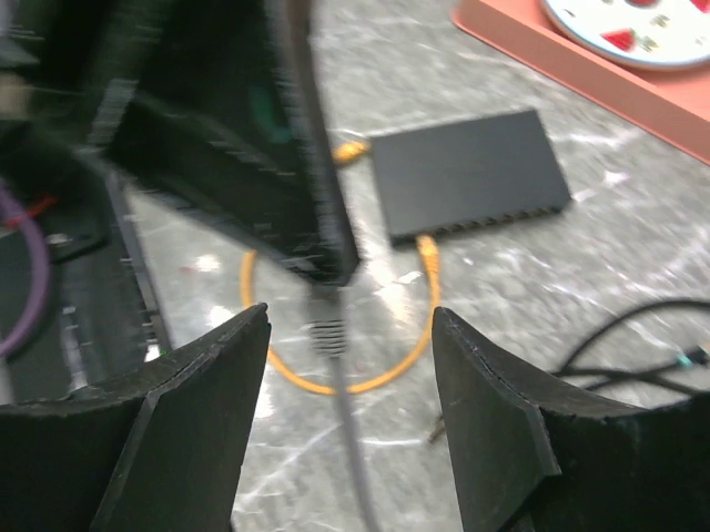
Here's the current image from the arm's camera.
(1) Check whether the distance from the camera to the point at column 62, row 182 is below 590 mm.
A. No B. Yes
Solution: B
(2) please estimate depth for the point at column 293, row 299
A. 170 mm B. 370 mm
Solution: B
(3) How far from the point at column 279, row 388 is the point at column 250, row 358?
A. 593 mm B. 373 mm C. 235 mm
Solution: C
